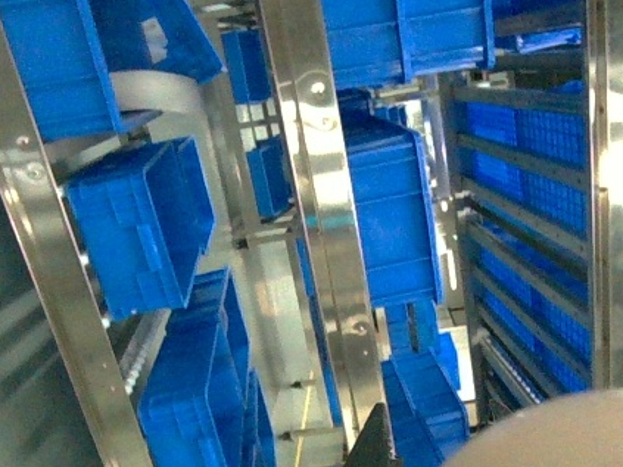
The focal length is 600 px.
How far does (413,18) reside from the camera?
1077 millimetres

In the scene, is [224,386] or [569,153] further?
[224,386]

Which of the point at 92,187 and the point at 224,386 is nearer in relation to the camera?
the point at 92,187

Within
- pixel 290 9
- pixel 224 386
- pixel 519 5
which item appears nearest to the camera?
pixel 290 9

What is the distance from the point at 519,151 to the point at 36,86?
1.071 metres

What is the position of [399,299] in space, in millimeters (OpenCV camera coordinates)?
(174, 130, 1147)

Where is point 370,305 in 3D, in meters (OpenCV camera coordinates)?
(0.120, 0.146, 1.182)

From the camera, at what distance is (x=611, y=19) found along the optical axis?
1005 mm

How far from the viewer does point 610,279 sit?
112.6 cm

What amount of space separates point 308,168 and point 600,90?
0.547 metres

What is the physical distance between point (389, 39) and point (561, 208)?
22.83 inches

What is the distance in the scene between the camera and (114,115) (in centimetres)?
114.2

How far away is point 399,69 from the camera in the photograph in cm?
109.2

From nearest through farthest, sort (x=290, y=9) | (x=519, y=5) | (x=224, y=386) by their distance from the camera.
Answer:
(x=290, y=9) < (x=519, y=5) < (x=224, y=386)

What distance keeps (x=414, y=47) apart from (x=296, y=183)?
1.085 ft

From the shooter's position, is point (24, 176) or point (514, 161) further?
point (514, 161)

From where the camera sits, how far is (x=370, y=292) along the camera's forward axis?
47.57 inches

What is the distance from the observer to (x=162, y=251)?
51.76 inches

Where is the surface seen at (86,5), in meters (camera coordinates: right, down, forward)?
(-0.389, -0.396, 1.093)

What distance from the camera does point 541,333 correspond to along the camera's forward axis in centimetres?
152.9

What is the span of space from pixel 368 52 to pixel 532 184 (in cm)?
62.9

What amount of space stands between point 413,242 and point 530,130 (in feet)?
1.635

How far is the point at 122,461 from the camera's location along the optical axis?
133.4 cm
